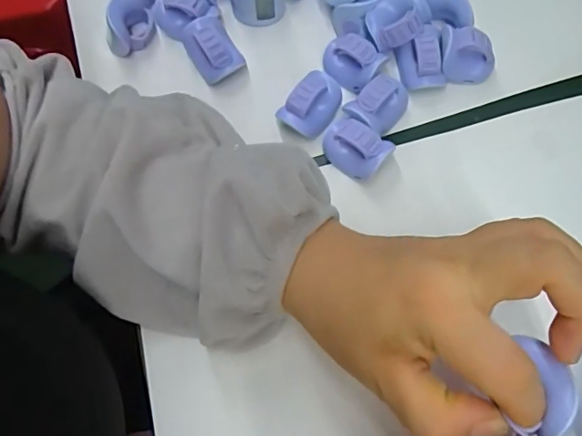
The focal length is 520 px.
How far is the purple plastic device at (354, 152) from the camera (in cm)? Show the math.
Endpoints: (327, 128), (379, 167)
Physical size ≈ 3.9 cm
Size in pixels = √((379 − 327)² + (167 − 128)²) = 65 px
Depth = focal length × physical size / size in pixels = 520 × 3.9 / 65 = 31.2 cm
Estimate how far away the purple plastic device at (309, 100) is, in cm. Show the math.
Endpoints: (331, 78), (294, 132)
Physical size ≈ 4.1 cm
Size in pixels = √((331 − 294)² + (132 − 78)²) = 65 px
Depth = focal length × physical size / size in pixels = 520 × 4.1 / 65 = 32.8 cm
